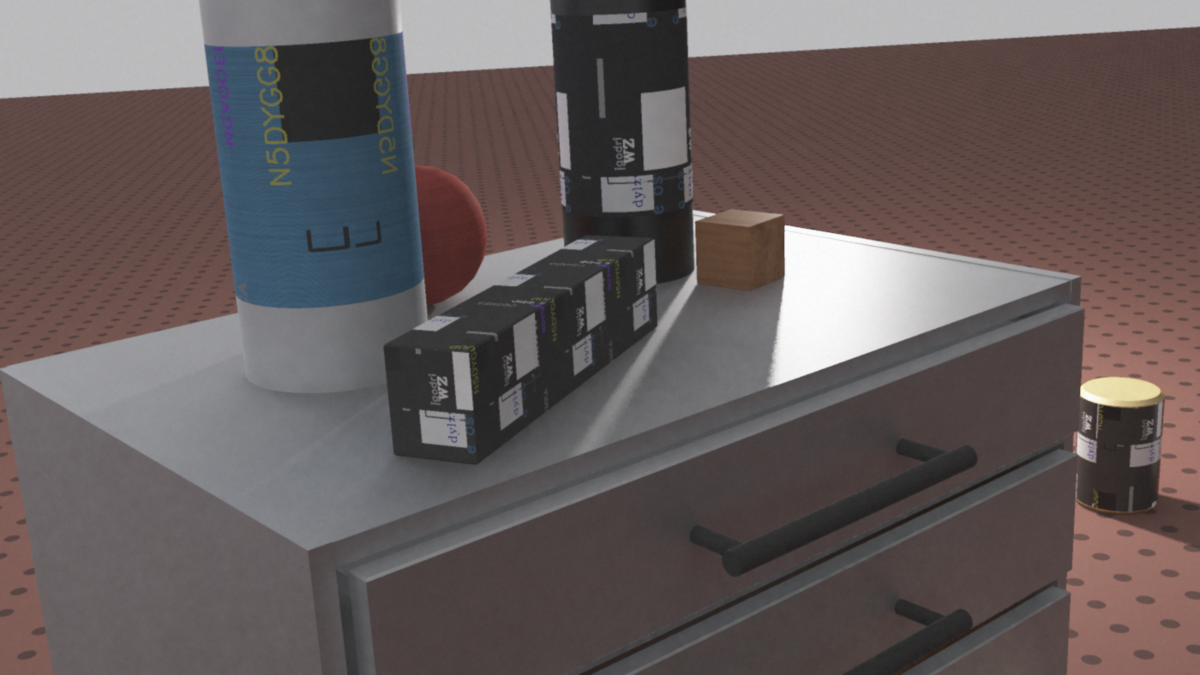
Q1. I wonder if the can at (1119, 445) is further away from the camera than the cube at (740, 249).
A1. Yep.

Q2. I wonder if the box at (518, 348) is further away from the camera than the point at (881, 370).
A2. Nope.

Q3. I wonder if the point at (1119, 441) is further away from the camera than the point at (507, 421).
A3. Yep.

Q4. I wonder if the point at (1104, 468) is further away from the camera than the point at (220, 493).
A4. Yep.

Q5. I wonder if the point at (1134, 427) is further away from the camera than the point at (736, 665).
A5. Yep.

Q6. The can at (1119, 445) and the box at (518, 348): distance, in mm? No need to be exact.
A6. Approximately 862 millimetres.

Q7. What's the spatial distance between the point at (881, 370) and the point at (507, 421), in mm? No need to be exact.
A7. Approximately 360 millimetres.

